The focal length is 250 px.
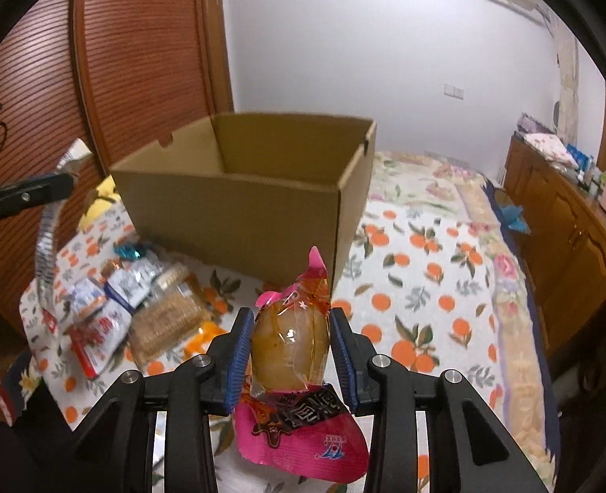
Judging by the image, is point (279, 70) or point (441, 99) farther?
point (279, 70)

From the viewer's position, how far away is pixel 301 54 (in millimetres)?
1570

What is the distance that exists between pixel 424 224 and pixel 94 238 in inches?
21.96

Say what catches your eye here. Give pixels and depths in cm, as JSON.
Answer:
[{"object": "orange-print cloth", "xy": [416, 265], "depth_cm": 27.0}]

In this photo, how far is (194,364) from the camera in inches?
2.69

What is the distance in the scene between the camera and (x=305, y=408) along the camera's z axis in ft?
0.261

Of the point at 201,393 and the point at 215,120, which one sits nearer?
the point at 201,393

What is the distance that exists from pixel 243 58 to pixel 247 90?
332mm

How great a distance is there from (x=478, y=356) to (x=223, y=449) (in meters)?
0.237

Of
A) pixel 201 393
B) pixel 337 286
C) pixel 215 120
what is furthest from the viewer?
pixel 215 120

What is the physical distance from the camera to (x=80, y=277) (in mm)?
260

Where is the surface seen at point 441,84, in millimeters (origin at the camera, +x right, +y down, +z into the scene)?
(1091, -1243, 1373)

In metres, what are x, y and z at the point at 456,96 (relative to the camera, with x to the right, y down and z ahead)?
(1.214, -1.166, 1.381)

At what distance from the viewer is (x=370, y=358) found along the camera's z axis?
0.075 meters

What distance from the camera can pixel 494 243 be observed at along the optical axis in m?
0.696

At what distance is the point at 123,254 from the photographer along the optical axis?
279mm

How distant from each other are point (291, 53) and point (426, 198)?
1659 millimetres

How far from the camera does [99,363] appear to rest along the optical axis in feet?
0.550
